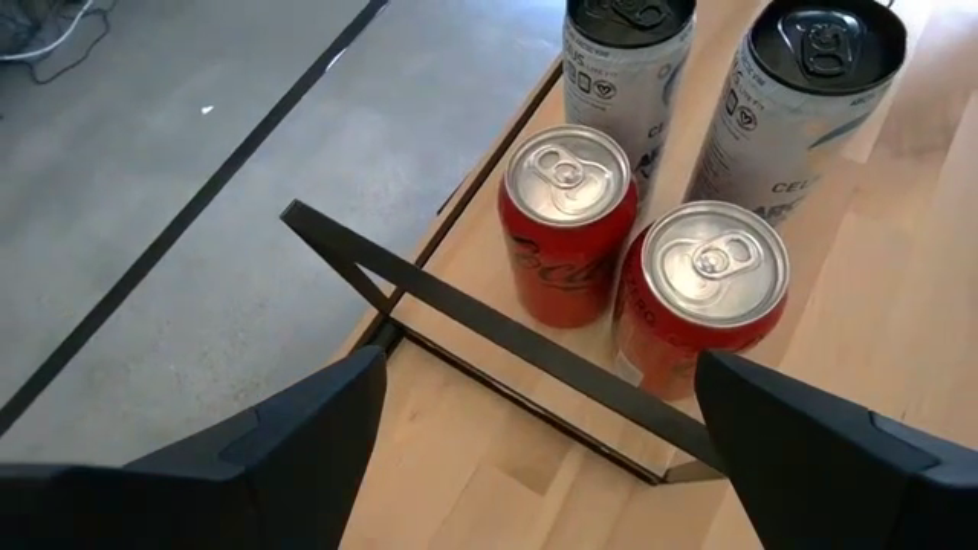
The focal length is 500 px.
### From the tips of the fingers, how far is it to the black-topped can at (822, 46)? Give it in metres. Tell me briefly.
Looks like 0.175m.

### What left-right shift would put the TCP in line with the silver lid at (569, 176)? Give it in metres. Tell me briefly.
Probably 0.023m right.

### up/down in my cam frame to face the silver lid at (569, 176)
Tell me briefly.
Head up to aim at the silver lid at (569, 176).

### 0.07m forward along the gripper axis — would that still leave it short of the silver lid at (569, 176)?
yes

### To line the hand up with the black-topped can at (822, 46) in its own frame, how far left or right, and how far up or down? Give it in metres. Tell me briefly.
It's 0.115m right and 0.075m up.

